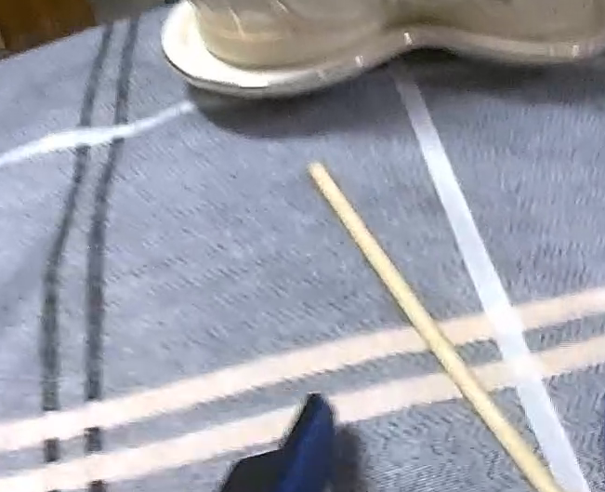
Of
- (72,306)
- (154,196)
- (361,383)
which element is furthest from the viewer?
(154,196)

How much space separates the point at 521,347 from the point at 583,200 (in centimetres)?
6.0

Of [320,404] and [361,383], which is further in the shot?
[361,383]

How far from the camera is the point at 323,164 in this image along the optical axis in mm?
189

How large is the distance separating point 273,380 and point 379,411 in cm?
2.8

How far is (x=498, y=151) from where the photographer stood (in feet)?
0.605

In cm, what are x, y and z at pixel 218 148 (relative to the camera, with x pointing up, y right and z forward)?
(3.4, -3.1, 20.0)

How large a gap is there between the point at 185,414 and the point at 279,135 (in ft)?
0.335

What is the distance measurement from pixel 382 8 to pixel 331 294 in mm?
100

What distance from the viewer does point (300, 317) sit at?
15.4 cm

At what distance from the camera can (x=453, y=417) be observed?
0.129 m

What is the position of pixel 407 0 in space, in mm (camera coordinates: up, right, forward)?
(85, 32, 184)

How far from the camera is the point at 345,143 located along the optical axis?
194 mm

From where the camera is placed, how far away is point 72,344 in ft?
0.518

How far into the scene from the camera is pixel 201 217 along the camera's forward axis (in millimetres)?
181

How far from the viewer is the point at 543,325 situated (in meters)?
0.142

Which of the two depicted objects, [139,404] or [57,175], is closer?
[139,404]

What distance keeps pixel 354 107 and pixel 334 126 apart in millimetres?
13

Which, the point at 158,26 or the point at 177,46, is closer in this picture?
the point at 177,46

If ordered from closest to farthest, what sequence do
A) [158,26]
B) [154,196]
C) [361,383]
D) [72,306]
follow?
[361,383] < [72,306] < [154,196] < [158,26]

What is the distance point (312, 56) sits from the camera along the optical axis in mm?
188

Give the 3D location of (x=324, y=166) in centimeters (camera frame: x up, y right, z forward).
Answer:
(2.6, 0.7, 18.8)

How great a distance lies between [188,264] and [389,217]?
0.063 metres
